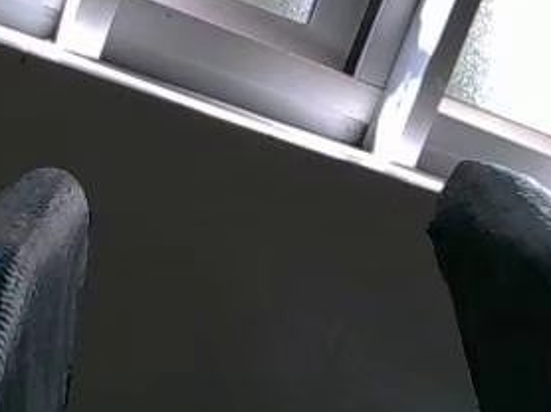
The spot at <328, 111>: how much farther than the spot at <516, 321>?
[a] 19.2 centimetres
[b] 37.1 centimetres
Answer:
b
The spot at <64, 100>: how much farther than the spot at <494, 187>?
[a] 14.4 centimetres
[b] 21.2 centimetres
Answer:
b
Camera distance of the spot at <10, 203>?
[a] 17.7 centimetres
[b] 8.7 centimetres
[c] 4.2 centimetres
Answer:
b
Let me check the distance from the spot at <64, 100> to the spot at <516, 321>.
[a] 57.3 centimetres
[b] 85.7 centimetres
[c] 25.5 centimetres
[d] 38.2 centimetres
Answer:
c
